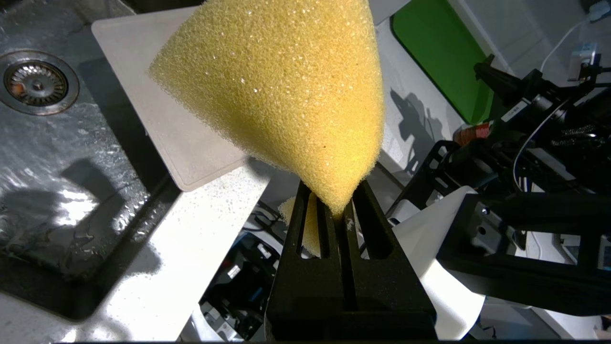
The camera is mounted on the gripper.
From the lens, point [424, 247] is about 31.2 centimeters away.
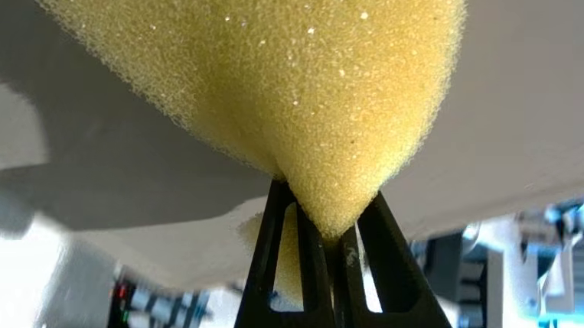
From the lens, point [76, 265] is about 27.8 centimeters away.
